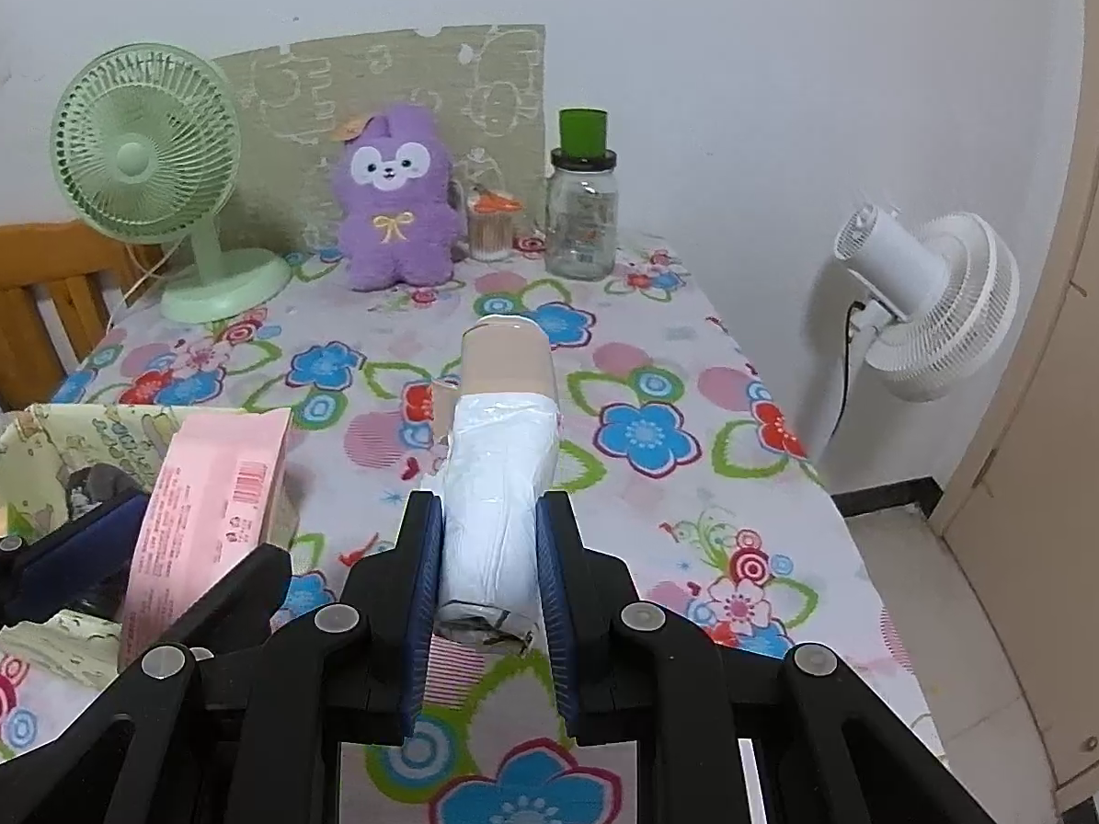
Operator: In relation to the green desk fan at 145,132, is the green lid right or left in the image?
Robot: right
Operator: With the gripper camera view in mind, would the purple plush toy be wider than 70 mm? Answer yes or no.
Robot: yes
Operator: Answer right or left: where is the white fan at 937,314 relative to the green desk fan at 145,132 in the photo?
Robot: right
Operator: As the image shows it, is the white fan at 937,314 left or right of the purple plush toy?
Robot: right
Operator: On the screen, to get to the white fan at 937,314, which vertical direction does the green lid need to take?
Robot: down
